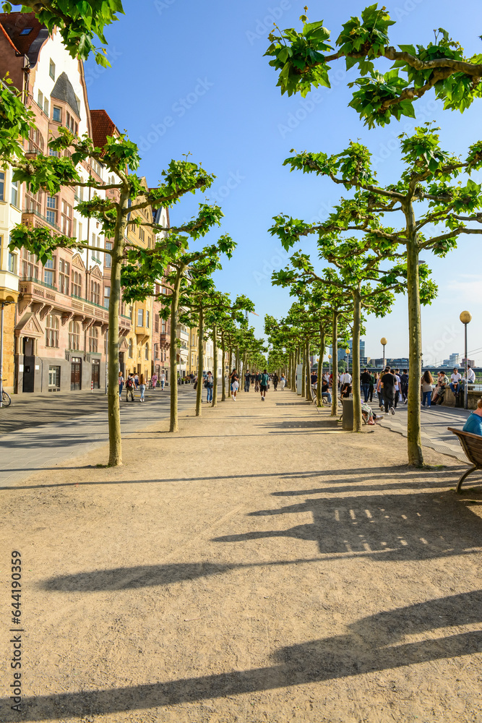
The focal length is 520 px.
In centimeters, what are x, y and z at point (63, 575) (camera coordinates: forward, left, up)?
(445, 151, -182)

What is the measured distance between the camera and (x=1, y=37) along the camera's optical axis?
3522cm

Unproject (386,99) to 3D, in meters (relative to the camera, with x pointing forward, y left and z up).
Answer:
(4.80, -1.34, 2.41)

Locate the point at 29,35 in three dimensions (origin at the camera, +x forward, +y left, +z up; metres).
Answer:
(39.69, 16.01, 24.70)

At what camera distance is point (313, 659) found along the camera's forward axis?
10.4ft

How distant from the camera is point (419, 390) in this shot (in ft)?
31.9

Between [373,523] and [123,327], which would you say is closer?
[373,523]

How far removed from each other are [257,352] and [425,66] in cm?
7082

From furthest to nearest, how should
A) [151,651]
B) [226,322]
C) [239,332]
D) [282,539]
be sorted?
[239,332]
[226,322]
[282,539]
[151,651]

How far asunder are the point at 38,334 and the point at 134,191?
27.9m

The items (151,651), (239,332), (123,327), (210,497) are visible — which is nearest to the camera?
(151,651)

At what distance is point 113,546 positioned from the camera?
5.15 meters

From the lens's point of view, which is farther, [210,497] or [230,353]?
[230,353]

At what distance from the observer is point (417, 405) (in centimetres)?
952

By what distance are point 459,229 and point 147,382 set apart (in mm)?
59003

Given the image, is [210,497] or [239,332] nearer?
[210,497]

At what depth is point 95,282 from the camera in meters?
48.4

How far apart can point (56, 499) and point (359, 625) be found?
189 inches

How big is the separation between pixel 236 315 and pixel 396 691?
28.5 metres

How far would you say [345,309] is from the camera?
21.6m

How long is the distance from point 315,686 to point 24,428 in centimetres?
1465

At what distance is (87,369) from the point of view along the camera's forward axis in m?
45.4

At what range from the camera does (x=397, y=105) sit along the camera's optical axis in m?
4.75
